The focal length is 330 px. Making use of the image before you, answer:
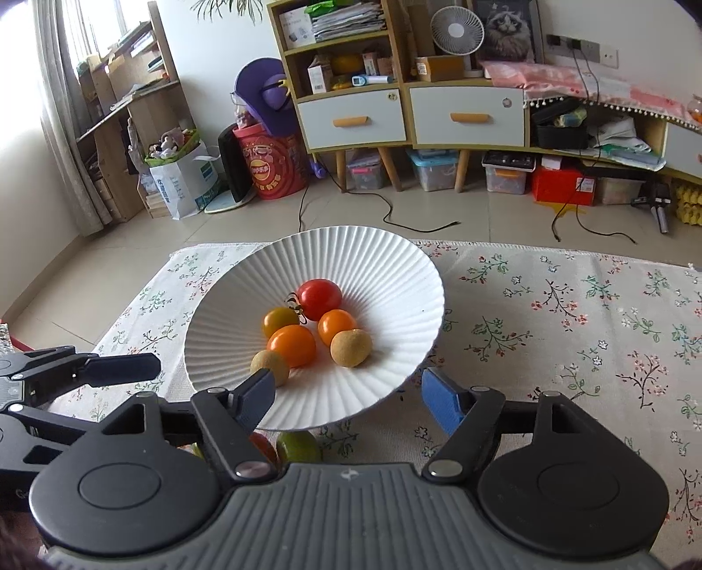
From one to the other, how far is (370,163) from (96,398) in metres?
1.08

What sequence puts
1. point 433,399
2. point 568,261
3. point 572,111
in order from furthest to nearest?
point 572,111 > point 568,261 > point 433,399

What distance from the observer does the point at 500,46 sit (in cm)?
79.2

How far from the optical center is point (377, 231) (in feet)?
0.96

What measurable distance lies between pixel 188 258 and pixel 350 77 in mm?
897

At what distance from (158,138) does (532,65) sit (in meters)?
1.67

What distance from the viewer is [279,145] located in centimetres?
118.1

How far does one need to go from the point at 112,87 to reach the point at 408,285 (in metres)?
2.51

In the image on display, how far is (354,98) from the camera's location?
90.3 cm

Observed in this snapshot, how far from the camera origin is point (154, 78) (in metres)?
1.28

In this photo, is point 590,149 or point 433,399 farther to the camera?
point 590,149

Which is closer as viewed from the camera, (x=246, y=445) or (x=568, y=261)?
(x=246, y=445)

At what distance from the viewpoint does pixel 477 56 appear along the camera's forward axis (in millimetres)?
830

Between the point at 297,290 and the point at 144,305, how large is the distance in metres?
0.25

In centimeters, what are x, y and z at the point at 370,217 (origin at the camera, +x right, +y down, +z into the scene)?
(7.4, -26.1, 104.0)

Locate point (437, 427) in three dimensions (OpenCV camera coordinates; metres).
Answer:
(0.057, 0.083, 0.192)

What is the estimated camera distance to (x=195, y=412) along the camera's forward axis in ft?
0.26

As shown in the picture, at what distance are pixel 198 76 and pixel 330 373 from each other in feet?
5.46

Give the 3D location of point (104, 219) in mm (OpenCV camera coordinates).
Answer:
(-1611, -516, 1667)

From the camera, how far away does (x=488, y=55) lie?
0.83 meters

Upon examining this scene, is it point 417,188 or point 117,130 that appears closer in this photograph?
point 417,188

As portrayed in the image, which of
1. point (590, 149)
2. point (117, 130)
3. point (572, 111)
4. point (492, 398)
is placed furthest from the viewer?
point (117, 130)

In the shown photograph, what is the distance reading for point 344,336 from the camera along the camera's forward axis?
212 mm
